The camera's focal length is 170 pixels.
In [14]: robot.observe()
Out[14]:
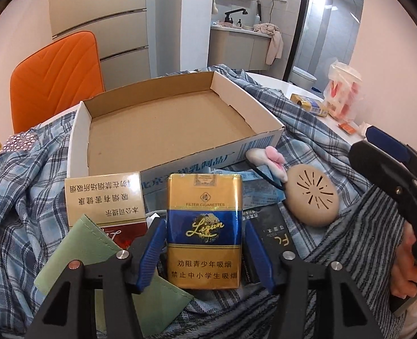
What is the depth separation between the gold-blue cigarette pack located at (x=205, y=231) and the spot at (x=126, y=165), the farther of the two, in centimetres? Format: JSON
{"estimate_cm": 7.6}
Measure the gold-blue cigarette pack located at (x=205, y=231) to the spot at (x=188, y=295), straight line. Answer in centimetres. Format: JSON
{"estimate_cm": 4.7}
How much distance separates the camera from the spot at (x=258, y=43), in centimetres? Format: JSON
{"estimate_cm": 124.3}
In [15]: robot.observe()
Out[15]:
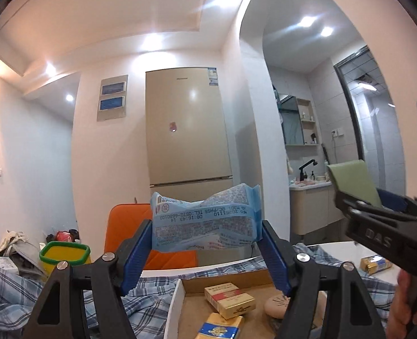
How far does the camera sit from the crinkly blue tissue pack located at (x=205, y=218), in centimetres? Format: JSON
{"estimate_cm": 10.1}
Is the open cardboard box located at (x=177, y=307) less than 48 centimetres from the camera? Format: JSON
{"estimate": true}
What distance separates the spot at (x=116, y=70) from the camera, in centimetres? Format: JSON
{"estimate_cm": 149.2}
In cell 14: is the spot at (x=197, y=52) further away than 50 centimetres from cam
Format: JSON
{"estimate": true}
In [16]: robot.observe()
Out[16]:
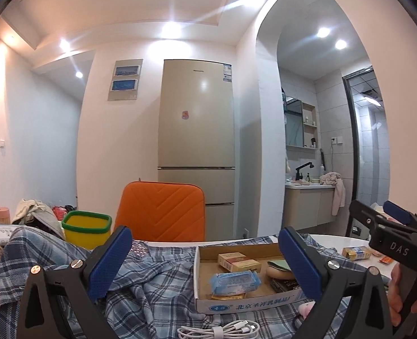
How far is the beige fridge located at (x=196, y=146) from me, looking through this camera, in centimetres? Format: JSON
{"estimate_cm": 113.3}
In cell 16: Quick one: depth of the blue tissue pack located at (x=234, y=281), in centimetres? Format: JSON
{"estimate_cm": 24.0}
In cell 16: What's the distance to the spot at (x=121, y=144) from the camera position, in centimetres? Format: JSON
{"estimate_cm": 149.2}
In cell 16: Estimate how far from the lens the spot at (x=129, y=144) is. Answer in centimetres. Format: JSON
{"estimate_cm": 150.7}
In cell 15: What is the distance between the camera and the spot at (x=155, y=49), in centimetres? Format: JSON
{"estimate_cm": 155.6}
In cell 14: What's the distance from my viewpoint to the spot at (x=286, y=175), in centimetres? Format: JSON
{"estimate_cm": 17.2}
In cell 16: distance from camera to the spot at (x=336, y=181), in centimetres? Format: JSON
{"estimate_cm": 148.3}
